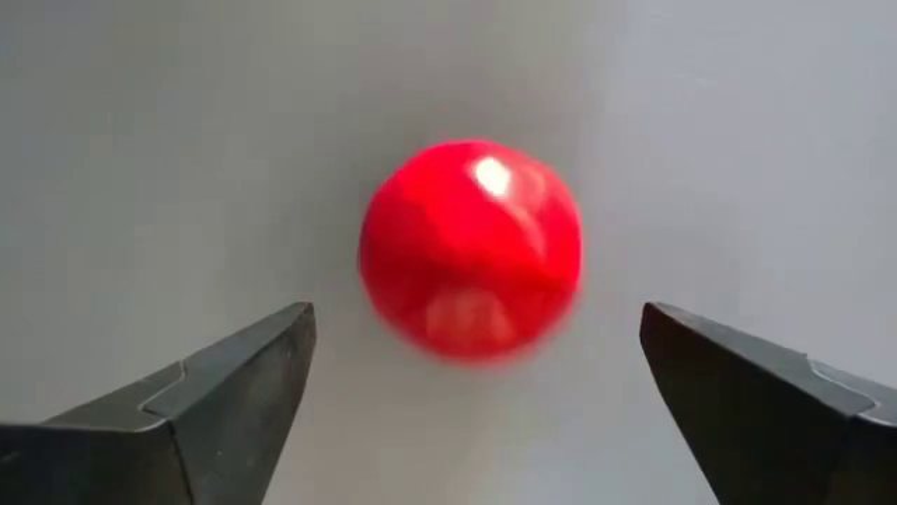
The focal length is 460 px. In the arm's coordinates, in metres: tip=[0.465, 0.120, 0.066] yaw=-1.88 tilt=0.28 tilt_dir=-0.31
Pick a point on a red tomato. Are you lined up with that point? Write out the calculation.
Red tomato: pixel (471, 244)
Spot straight below the gripper: (481, 301)
Error right in the image ≈ -0.004 m
Error up in the image ≈ 0.018 m
Image right, in the arm's axes = (cos(yaw), sin(yaw)) = (cos(-1.88), sin(-1.88)) = (-0.304, -0.953)
Image up, in the arm's axes = (-sin(yaw), cos(yaw)) = (0.953, -0.304)
Move = error right × image right + error up × image up = -0.004 × (-0.304, -0.953) + 0.018 × (0.953, -0.304) = (0.018, -0.002) m
Target = tip + move = (0.465, 0.120) + (0.018, -0.002) = (0.483, 0.118) m
Distance to move = √(0.018² + (-0.002)²) = 0.018 m
Lined up (within 0.02 m)? 0.018 < 0.02, so yes
